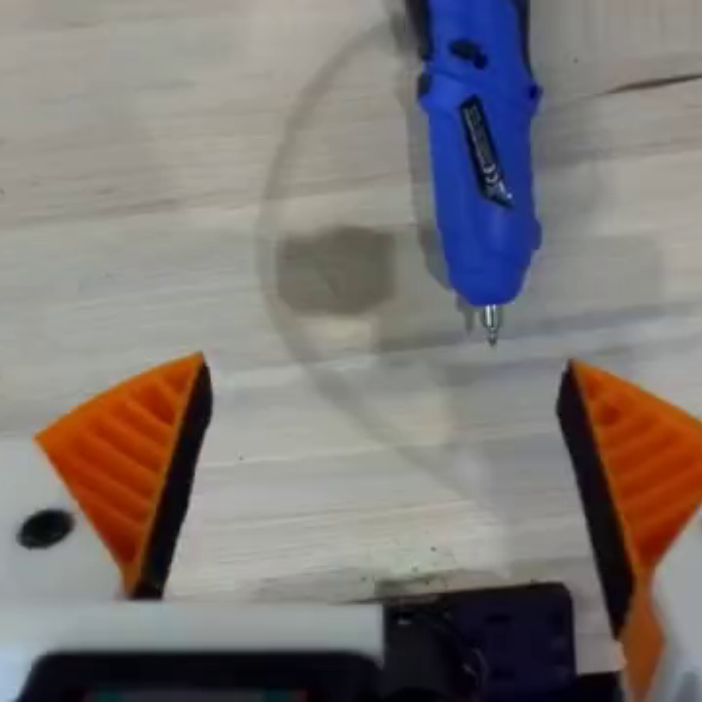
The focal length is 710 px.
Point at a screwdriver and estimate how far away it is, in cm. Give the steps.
Position in the image: (478, 84)
Edge pixels: (433, 174), (532, 161)
Apparent span = √((532 - 433)² + (174 - 161)²) = 100 px
Physical span ≈ 4.5 cm
Distance = focal length · physical span / apparent span = 710 · 4.5 / 100 = 31.9 cm
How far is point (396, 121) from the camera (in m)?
0.353
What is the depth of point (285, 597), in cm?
43.4
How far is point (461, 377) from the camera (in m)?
0.391
